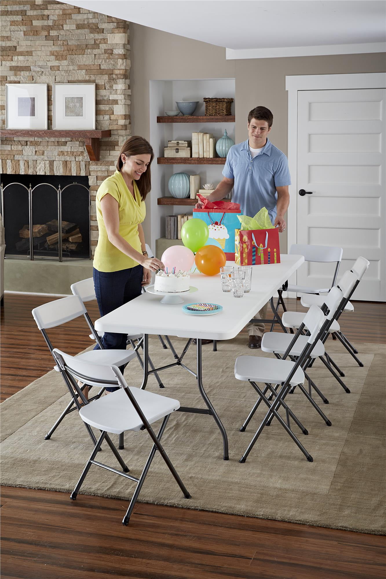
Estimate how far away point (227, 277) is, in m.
3.494
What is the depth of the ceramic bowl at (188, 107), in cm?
717.6
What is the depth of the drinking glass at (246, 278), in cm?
349.8
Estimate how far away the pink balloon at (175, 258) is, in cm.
369.1
